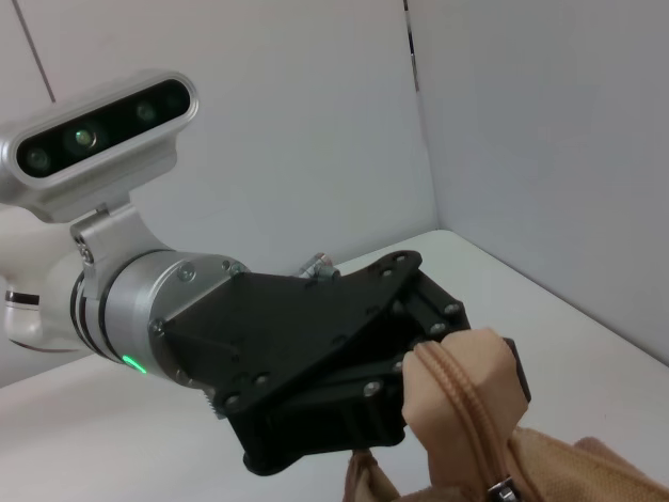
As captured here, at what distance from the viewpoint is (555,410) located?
525 millimetres

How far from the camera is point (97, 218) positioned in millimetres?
248

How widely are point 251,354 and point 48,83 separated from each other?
569 millimetres

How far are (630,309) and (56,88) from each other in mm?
581

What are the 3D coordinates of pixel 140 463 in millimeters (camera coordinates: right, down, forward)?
(-173, 189, 582)

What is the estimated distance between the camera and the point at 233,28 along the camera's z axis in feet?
2.281

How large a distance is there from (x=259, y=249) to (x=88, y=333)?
551 mm

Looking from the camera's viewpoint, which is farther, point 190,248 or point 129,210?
point 190,248

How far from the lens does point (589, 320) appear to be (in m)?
0.618

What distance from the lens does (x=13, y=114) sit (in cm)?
65.1

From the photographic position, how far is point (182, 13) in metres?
0.672

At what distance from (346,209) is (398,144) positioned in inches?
4.15

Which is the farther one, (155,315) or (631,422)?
(631,422)

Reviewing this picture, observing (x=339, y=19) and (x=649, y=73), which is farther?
(x=339, y=19)

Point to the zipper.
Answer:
(477,424)

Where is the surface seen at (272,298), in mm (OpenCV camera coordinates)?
(-20, 16, 213)

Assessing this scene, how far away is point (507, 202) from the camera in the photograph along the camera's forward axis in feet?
2.250

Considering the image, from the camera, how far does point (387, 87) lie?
782mm
